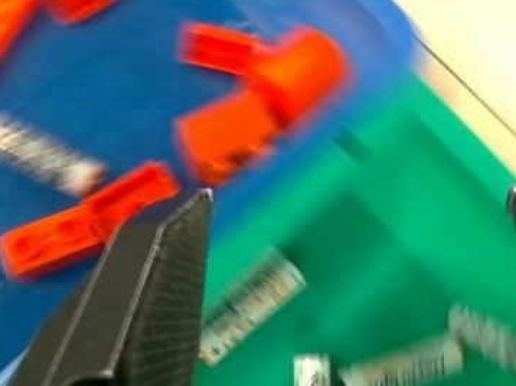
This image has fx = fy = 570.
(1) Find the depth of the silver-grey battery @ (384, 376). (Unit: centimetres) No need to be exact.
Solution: I'd say 20cm.
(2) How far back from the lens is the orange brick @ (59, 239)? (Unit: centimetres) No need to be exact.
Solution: Its depth is about 20cm.
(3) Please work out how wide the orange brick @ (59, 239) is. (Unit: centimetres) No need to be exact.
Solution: I'd say 2cm.
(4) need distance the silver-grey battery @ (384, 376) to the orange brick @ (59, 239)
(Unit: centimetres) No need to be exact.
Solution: They're about 12cm apart.
